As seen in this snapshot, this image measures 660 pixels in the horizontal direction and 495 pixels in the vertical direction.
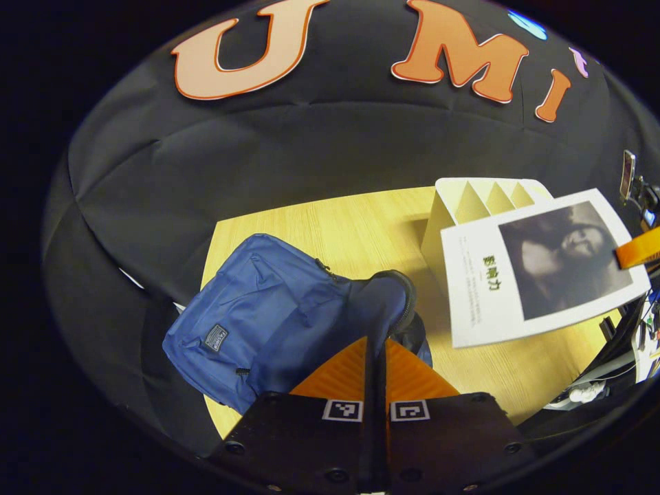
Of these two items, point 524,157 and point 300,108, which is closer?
point 300,108

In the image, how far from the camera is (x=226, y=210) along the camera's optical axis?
0.545 metres

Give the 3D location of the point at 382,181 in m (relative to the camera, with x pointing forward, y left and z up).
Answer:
(0.569, -0.140, 0.209)

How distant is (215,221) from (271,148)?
11.38 inches

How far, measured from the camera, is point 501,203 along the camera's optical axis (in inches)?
13.53

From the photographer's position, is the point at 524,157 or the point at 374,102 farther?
the point at 524,157

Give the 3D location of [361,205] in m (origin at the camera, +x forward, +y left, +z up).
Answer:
(0.594, -0.084, 0.133)

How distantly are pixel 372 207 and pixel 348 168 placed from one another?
141 mm

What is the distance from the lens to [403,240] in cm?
50.6

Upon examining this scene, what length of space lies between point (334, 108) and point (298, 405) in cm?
48.8

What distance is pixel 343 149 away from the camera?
460 millimetres

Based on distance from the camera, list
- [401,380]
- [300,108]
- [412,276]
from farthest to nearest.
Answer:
[412,276]
[300,108]
[401,380]

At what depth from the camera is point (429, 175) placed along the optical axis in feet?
1.866

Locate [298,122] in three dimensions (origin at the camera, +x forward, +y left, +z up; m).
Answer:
(0.383, 0.076, 0.288)

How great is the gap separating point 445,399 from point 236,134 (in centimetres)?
52.1

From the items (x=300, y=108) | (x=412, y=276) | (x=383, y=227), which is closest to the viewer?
(x=300, y=108)

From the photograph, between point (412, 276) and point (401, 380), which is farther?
point (412, 276)

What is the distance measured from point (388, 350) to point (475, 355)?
34.6 centimetres

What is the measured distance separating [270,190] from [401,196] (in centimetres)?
37.1

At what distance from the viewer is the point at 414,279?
437 mm

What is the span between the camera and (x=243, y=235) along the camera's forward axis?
0.557m

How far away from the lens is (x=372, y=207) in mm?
585

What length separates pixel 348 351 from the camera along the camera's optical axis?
11.7 centimetres
